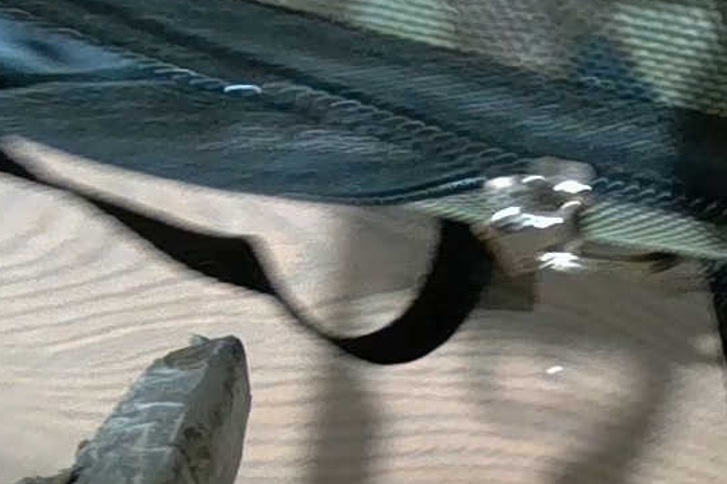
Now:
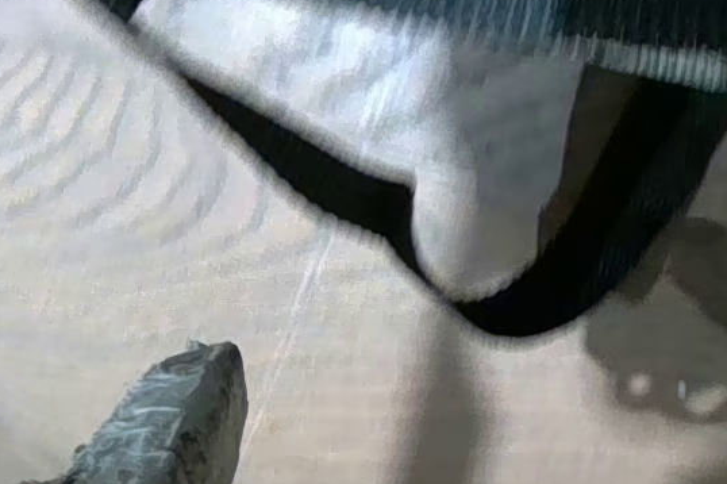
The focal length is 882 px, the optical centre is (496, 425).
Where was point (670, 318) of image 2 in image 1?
[526, 328]
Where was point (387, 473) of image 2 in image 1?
[297, 470]
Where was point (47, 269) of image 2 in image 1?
out of view
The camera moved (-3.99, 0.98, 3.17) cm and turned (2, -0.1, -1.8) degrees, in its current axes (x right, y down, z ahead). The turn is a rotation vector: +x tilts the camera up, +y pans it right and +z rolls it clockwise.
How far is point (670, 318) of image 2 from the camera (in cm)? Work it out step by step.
In image 1: (526, 328)
Lens distortion: small
With the camera's turn undone = (526, 328) rotated by (-2, 0.1, 1.8) degrees = (530, 360)
Parallax in x = 530 − 670 = -140 px
Pixels from centre = 530 − 496 = 34 px
Depth = (focal length × move right − pixels from centre × move ahead) / parallax = (882 × (-3.99) − 34 × 3.17) / (-140) = (-3519.18 − 107.78) / (-140) = -3626.96 / (-140) = 25.9 cm
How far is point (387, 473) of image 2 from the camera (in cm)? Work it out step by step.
In image 1: (297, 470)
Lens distortion: small
With the camera's turn undone = (297, 470) rotated by (-2, 0.1, 1.8) degrees = (296, 495)
Parallax in x = 296 − 387 = -91 px
Pixels from centre = 296 − 496 = -200 px
Depth = (focal length × move right − pixels from centre × move ahead) / parallax = (882 × (-3.99) − (-200) × 3.17) / (-91) = (-3519.18 − (-634)) / (-91) = -2885.18 / (-91) = 31.7 cm
